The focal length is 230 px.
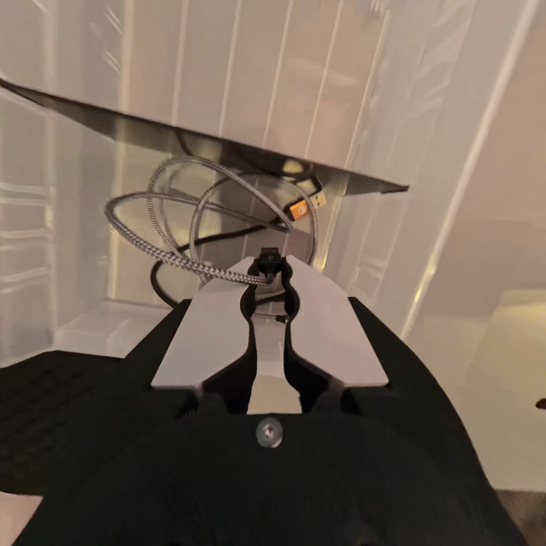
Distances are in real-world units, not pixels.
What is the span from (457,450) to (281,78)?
0.730 ft

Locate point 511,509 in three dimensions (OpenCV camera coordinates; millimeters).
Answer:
(1548, 1535, 1487)

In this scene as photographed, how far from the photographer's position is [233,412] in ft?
0.76

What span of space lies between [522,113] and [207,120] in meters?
0.26

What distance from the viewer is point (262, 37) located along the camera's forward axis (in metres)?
0.16

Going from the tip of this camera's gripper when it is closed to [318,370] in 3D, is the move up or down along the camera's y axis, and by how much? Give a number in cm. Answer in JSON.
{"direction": "down", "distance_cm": 3.5}

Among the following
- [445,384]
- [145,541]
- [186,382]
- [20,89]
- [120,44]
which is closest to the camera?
[145,541]

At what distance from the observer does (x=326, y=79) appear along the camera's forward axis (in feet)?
0.57

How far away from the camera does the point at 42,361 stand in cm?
19.3

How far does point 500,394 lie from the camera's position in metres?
0.31

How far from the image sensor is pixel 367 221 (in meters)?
0.16

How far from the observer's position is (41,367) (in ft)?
0.64

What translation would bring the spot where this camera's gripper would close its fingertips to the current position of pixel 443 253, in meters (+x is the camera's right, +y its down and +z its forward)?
(0.165, -0.012, 0.075)

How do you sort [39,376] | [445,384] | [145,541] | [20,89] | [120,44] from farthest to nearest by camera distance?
[445,384], [39,376], [120,44], [20,89], [145,541]

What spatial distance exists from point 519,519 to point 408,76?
2729mm

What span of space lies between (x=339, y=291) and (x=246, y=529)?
79 millimetres

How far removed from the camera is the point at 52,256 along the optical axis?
5.53 inches

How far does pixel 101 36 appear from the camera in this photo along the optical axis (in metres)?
0.14

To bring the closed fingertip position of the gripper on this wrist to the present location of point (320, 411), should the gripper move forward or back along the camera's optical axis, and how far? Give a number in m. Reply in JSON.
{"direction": "back", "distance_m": 0.088}

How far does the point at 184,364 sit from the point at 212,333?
1.4 centimetres

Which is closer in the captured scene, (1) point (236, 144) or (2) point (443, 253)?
(1) point (236, 144)

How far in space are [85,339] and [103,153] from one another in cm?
13.1

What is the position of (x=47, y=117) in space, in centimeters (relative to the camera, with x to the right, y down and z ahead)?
(-11.9, -8.2, 12.1)

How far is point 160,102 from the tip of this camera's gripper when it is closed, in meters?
0.14

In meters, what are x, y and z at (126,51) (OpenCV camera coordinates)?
(-0.101, -0.153, 0.159)

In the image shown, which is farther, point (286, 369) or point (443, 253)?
point (443, 253)

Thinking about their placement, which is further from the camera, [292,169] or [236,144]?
[292,169]
